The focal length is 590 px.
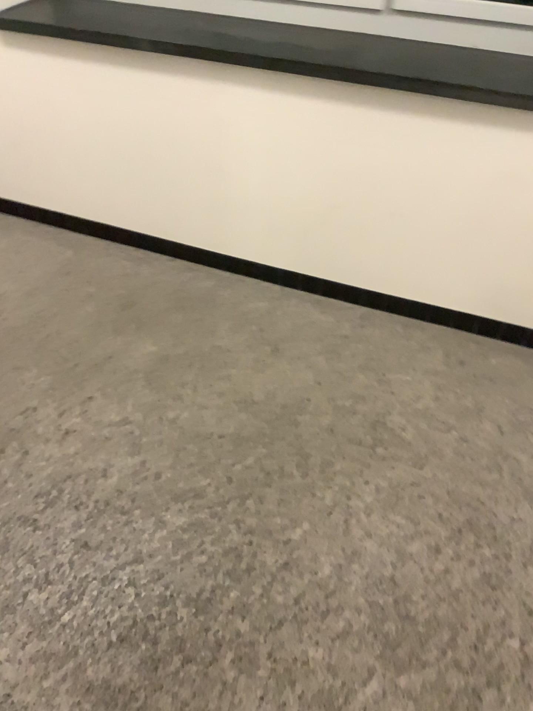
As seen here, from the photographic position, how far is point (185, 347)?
8.22ft

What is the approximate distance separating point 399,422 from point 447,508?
1.24 ft

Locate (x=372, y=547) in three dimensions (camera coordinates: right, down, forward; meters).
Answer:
(0.33, 0.62, 1.83)

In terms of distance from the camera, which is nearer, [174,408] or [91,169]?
[174,408]

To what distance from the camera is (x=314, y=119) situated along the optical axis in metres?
2.20

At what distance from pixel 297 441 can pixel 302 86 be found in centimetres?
127

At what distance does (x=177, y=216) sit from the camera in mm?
2746

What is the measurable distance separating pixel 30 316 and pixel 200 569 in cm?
146

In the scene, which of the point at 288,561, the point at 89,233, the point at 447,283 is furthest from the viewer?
the point at 89,233

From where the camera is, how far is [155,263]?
293 centimetres

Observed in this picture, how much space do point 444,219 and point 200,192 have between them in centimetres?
105

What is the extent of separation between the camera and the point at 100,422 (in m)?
2.19

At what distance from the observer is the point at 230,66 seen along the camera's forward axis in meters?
2.18

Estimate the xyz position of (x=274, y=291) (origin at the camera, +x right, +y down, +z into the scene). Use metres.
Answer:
(0.04, -0.27, 2.79)

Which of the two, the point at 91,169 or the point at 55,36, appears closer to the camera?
the point at 55,36

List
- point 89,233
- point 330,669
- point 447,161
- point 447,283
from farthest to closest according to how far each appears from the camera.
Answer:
1. point 89,233
2. point 447,283
3. point 447,161
4. point 330,669

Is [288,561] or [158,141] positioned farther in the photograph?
[158,141]

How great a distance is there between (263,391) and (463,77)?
136cm

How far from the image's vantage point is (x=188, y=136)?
2.45 m

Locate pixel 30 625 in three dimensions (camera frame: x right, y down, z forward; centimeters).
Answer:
(-65, 77, 164)

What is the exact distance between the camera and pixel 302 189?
2406 millimetres

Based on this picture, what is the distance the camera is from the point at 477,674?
156 centimetres

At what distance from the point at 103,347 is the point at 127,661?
1286 millimetres
